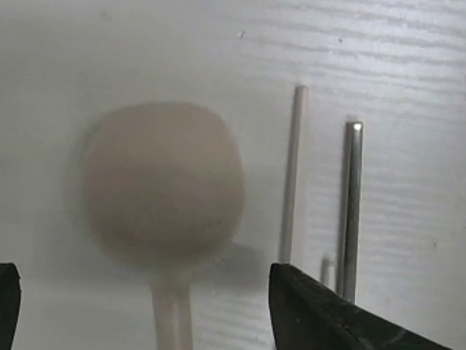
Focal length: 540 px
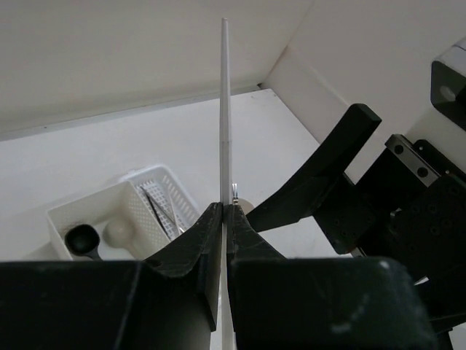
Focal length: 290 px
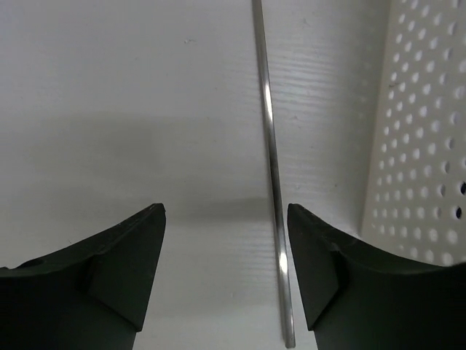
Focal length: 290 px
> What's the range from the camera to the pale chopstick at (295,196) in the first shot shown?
15.8 centimetres, roughly.
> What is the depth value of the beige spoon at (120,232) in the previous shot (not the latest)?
Its depth is about 46.3 centimetres.
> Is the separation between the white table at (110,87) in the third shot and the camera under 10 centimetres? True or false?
False.
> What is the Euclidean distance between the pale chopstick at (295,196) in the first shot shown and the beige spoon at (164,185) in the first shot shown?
3.7 centimetres or so.
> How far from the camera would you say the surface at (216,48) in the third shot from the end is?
The camera is 14.8 centimetres from the surface at (216,48) in the third shot from the end.
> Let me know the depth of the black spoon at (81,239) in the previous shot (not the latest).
Its depth is about 43.0 centimetres.
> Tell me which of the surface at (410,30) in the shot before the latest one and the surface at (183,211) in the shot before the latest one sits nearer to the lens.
The surface at (183,211) in the shot before the latest one, it seems.
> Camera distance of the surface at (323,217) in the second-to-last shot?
Close to 22.4 centimetres.
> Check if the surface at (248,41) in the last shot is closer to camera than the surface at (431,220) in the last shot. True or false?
False.
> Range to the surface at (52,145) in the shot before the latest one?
Roughly 52.1 centimetres from the viewpoint.
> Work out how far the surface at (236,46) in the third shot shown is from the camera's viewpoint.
Around 15.3 centimetres.
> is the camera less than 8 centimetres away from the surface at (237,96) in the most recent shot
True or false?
False.
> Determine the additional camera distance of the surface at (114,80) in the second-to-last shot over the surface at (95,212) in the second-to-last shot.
Depth difference is 13.7 centimetres.
